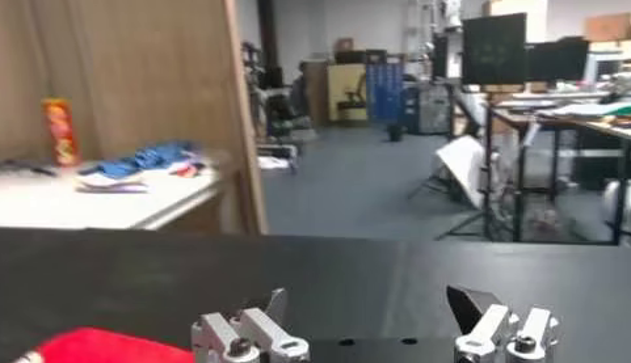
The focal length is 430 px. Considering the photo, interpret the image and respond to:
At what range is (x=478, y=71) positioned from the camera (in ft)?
6.87

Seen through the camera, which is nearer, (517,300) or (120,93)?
(517,300)

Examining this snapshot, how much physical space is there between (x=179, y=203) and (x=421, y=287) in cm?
70.9

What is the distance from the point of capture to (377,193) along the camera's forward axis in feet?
12.06

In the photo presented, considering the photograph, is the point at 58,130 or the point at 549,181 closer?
the point at 58,130

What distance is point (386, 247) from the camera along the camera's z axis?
618 mm

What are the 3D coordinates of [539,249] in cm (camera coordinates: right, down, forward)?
(30.7, 9.3, 56.5)

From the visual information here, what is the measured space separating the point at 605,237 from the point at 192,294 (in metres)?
2.68

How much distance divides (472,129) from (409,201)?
3.667 ft

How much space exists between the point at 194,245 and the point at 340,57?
712.8cm

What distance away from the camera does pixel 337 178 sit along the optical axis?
13.951 feet

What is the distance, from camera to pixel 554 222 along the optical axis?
2.65 metres

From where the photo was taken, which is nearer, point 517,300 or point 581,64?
point 517,300

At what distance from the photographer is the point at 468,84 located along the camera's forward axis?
84.09 inches

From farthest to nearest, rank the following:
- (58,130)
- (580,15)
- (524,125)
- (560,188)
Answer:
(580,15) > (560,188) > (524,125) > (58,130)

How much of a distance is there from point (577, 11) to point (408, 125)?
3.03m

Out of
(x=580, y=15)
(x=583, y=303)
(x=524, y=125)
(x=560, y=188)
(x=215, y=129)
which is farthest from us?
(x=580, y=15)

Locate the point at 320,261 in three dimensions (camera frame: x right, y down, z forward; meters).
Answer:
(0.008, 0.111, 0.595)

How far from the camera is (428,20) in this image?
7.07 metres

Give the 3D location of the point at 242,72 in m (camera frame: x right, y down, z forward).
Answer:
(-0.178, -0.266, 1.083)

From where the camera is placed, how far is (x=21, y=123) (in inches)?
61.93

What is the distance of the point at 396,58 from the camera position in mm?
7223

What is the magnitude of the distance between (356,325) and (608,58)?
5.47m
